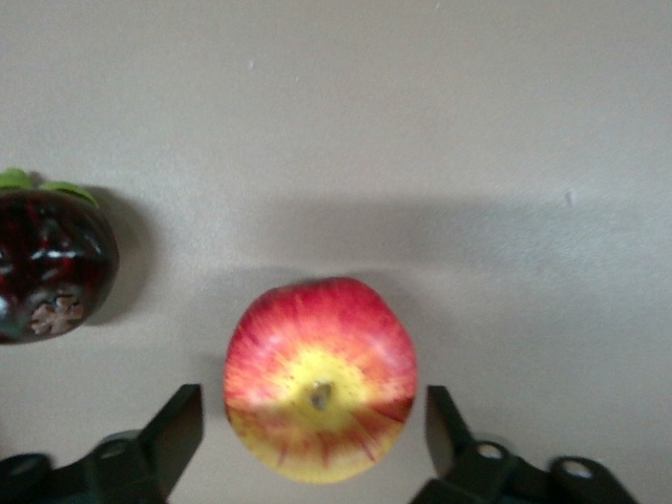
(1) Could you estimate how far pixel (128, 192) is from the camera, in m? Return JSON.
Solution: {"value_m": 0.185}
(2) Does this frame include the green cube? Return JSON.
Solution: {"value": false}
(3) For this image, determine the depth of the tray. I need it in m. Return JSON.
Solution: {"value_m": null}
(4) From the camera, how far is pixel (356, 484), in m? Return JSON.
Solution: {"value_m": 0.201}
